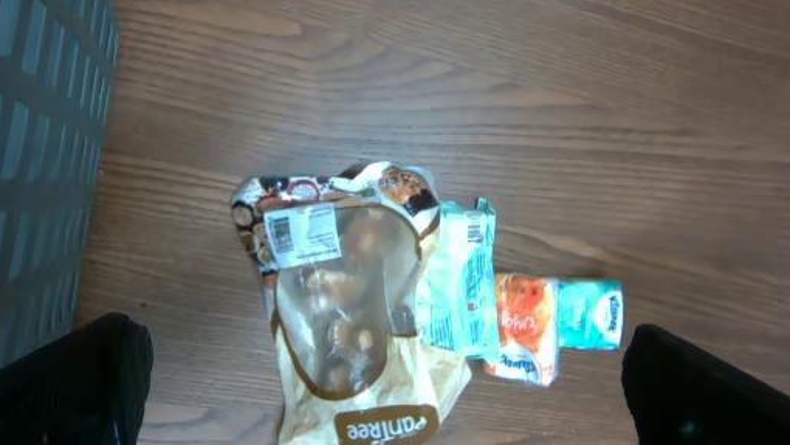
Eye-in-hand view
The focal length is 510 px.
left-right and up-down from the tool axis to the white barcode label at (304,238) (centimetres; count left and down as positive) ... 5, 12
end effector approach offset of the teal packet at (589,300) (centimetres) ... 24
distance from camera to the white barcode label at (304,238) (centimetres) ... 34
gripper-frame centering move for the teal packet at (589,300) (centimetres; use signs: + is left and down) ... -16, 20
